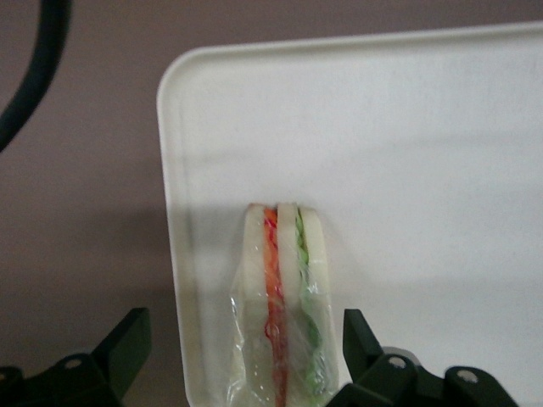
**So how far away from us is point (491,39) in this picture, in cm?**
About 19.8 cm

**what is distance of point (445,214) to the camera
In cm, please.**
About 21.5 cm

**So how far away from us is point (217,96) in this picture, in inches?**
About 8.4 in

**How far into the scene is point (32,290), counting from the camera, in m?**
About 0.246 m

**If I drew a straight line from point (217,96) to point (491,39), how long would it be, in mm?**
About 172 mm

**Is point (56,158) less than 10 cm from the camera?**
No

